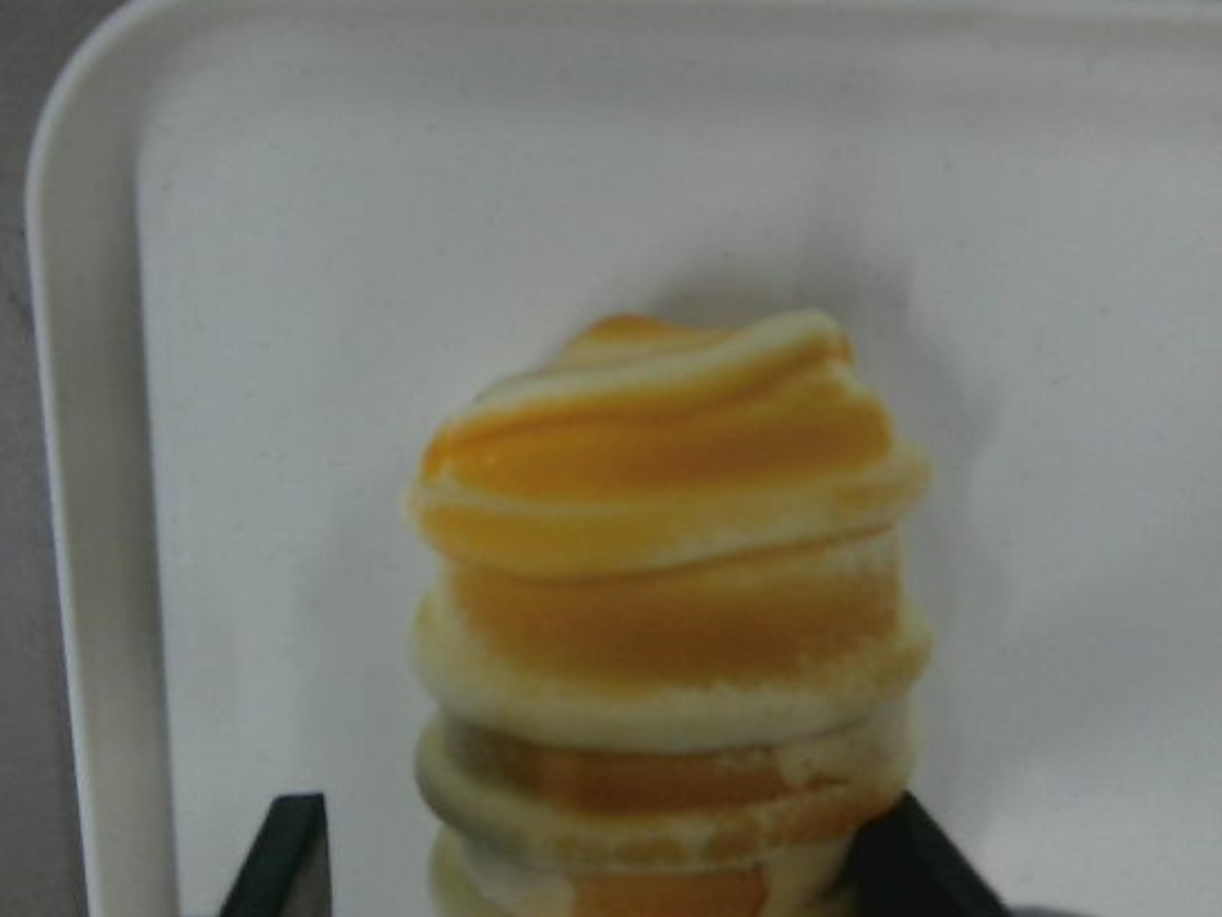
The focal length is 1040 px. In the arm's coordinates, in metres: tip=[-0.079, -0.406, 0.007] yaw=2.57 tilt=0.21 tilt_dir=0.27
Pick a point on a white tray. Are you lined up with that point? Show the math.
White tray: at (331, 194)
Where the gripper would land: (591, 797)
Gap right in the picture: about -0.036 m
Gap up in the picture: about 0.097 m
Picture right, in the arm's axes = (cos(yaw), sin(yaw)) = (cos(2.57), sin(2.57)) = (-0.841, 0.541)
Picture up, in the arm's axes = (-sin(yaw), cos(yaw)) = (-0.541, -0.841)
Move = gap right * picture right + gap up * picture up = -0.036 * (-0.841, 0.541) + 0.097 * (-0.541, -0.841) = (-0.022, -0.101) m
New position = tip + move = (-0.079, -0.406) + (-0.022, -0.101) = (-0.101, -0.507) m
Length of the move = sqrt((-0.022)^2 + (-0.101)^2) = 0.103 m
Lined up (within 0.02 m)? 0.103 >= 0.02, so no
